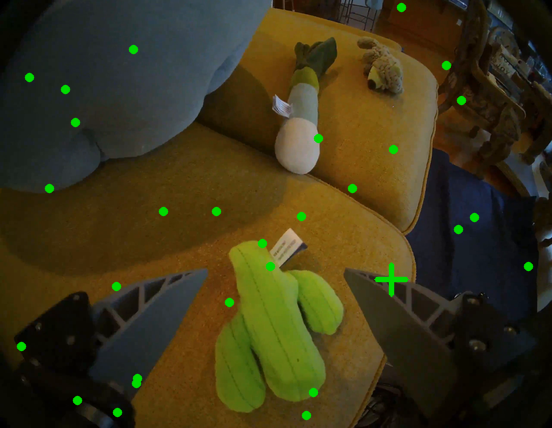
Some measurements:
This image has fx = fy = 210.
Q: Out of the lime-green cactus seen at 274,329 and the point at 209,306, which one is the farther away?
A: The point at 209,306
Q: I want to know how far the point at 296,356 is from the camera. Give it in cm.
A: 11.3 cm
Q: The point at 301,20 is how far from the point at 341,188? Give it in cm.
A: 54.8 cm
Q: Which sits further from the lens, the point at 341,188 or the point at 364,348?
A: The point at 341,188
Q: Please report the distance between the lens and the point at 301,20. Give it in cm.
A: 49.7 cm
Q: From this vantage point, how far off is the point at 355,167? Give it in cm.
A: 27.2 cm
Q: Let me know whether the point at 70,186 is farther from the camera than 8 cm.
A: Yep
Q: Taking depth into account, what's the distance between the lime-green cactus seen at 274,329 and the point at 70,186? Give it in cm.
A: 25.6 cm
